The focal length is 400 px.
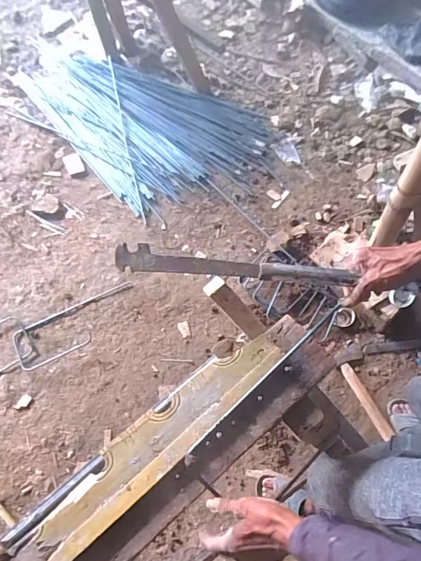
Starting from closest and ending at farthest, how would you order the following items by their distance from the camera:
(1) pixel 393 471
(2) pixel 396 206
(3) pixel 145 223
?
1. (1) pixel 393 471
2. (2) pixel 396 206
3. (3) pixel 145 223

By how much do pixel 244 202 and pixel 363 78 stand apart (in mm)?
933

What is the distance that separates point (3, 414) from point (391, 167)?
184.9 cm

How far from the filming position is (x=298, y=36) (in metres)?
2.187

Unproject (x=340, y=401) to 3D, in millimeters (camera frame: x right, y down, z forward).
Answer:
(473, 439, 1343)

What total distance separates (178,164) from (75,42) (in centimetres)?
99.9

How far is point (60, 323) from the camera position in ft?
4.979

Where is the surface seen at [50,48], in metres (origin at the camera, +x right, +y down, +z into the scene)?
(-0.778, -1.133, 2.332)

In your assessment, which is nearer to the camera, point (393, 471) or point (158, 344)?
point (393, 471)

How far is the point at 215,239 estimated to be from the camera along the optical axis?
1.670 metres

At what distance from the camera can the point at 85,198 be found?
1.826 meters

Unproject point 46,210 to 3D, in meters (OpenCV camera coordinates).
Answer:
(-0.653, -0.263, 1.781)

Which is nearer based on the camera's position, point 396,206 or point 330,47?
point 396,206

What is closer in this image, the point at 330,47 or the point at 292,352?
the point at 292,352

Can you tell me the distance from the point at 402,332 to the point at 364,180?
0.716m

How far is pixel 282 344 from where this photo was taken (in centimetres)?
63.9

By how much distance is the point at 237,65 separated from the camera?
214.9 centimetres

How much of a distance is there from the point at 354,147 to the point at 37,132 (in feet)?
4.712

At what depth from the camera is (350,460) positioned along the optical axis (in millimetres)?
710

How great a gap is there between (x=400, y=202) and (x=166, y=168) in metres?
1.049

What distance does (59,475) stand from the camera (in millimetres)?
1317

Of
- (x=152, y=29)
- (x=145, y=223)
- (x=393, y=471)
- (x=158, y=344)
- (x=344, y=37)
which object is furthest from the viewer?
(x=152, y=29)

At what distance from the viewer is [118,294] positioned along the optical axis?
1.540 m
